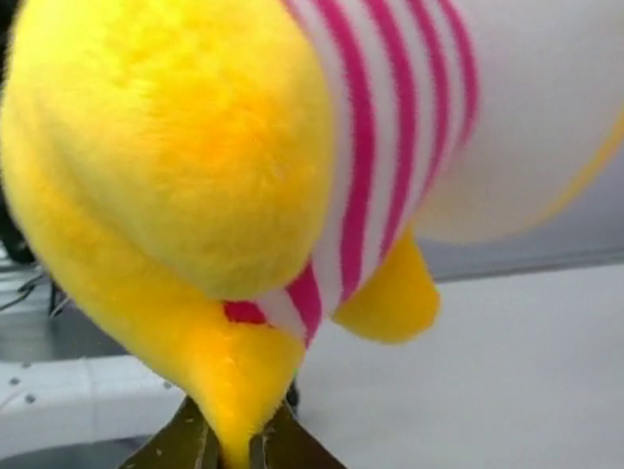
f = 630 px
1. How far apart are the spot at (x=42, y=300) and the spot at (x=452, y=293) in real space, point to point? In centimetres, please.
Straight line: 52.6 centimetres.
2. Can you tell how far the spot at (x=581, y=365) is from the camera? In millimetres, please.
Roughly 656 millimetres from the viewpoint.
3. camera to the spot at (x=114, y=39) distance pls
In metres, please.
Estimated at 0.077 metres.
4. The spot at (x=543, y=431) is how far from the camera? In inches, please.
Depth: 23.5 inches.
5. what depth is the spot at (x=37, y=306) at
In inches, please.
About 31.2 inches from the camera.
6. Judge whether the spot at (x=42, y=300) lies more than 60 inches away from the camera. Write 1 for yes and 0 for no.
0
